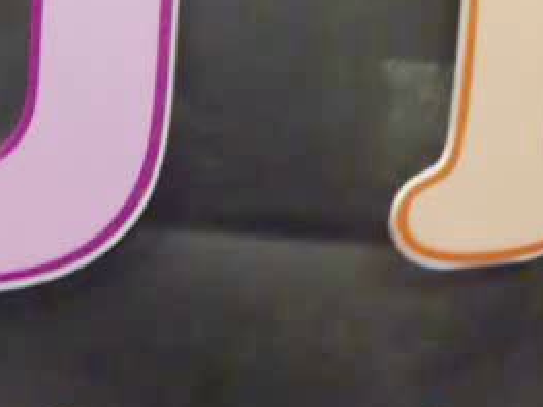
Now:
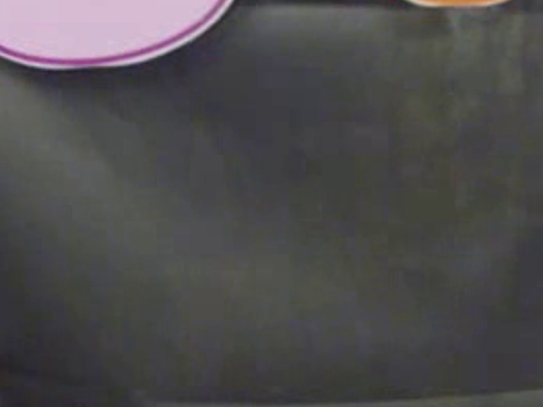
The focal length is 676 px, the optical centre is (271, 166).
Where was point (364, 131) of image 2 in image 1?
out of view
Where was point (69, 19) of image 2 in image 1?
out of view
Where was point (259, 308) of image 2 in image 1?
out of view
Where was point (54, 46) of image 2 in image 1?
out of view
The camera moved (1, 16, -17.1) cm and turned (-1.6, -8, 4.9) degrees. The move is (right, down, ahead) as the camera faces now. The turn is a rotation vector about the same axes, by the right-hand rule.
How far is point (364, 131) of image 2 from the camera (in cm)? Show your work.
Match in image 1: out of view, so can't triangulate
Depth ≈ 49.7 cm
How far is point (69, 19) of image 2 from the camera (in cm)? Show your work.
Match in image 1: out of view, so can't triangulate
Depth ≈ 49.3 cm
